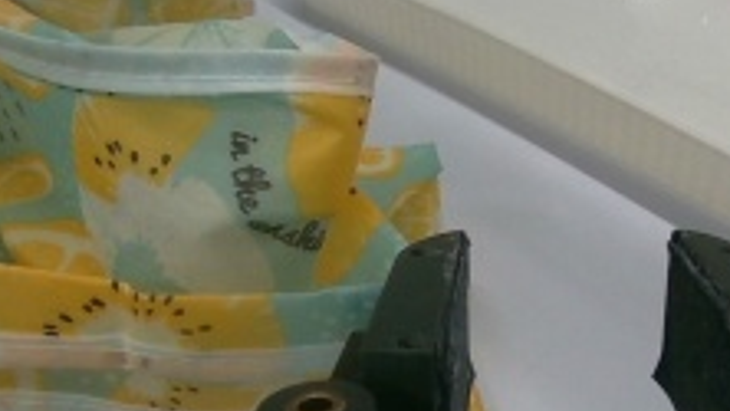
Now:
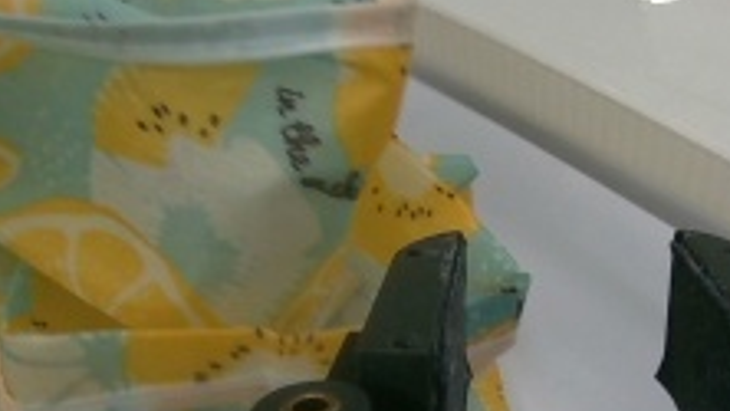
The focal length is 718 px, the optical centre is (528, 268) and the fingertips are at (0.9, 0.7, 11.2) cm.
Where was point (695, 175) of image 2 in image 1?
[667, 156]
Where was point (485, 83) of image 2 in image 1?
[454, 67]
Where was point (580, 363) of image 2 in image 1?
[551, 347]
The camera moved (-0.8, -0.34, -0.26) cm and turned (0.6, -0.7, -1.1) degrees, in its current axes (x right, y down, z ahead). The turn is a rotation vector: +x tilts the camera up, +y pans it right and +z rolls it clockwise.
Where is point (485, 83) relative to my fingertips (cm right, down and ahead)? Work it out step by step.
Match in image 1: (454, 67)
Lens distortion: small
With the camera's turn undone = (454, 67) rotated by (-0.6, 0.7, 1.1) degrees = (467, 74)
Disparity in x = 467 - 485 = -18 px
Pixels from centre = 467 - 528 = -61 px
Depth = (focal length * move right - pixels from centre * move ahead) / disparity = (718 * (-0.8) - (-61) * (-0.26)) / (-18) = (-574.4 - 15.86) / (-18) = -590.26 / (-18) = 32.8 cm
Right of the camera = (x - centre x) * depth / focal length = (485 - 528) * 32.8 / 718 = -2.0 cm
Down from the camera = (y - centre y) * depth / focal length = (83 - 268) * 32.8 / 718 = -8.5 cm
Offset = (right, down, depth) - fingertips = (-2.0, -8.5, 32.8) - (0.9, 0.7, 11.2) = (-2.9, -9.2, 21.6) cm
Is that point where the fingertips would close? no
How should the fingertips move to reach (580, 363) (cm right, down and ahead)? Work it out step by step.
Match in image 1: (551, 347)
Lens distortion: small
With the camera's turn undone = (551, 347) rotated by (-0.6, 0.7, 1.1) degrees = (558, 355)
Disparity in x = 558 - 580 = -22 px
Pixels from centre = 558 - 528 = 30 px
Depth = (focal length * move right - pixels from centre * move ahead) / disparity = (718 * (-0.8) - 30 * (-0.26)) / (-22) = (-574.4 - (-7.8)) / (-22) = -566.6 / (-22) = 25.8 cm
Right of the camera = (x - centre x) * depth / focal length = (580 - 528) * 25.8 / 718 = 1.9 cm
Down from the camera = (y - centre y) * depth / focal length = (363 - 268) * 25.8 / 718 = 3.4 cm
Offset = (right, down, depth) - fingertips = (1.9, 3.4, 25.8) - (0.9, 0.7, 11.2) = (1.0, 2.7, 14.6) cm
Is that point where the fingertips would close? no
